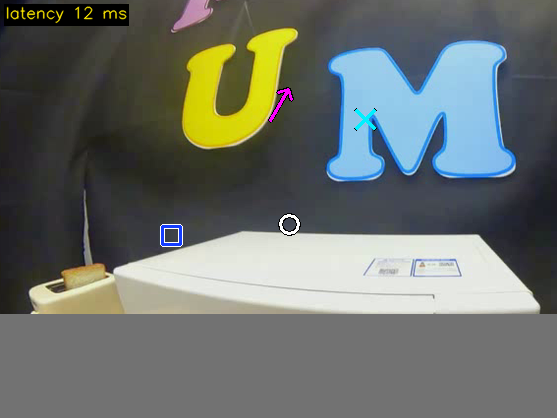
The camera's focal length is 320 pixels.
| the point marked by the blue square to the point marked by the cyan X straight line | 0.550 metres |
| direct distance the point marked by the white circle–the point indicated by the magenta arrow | 0.318 metres |
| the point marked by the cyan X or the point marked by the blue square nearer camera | the point marked by the cyan X |
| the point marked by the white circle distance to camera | 0.627 metres |
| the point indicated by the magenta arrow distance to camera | 0.679 metres |
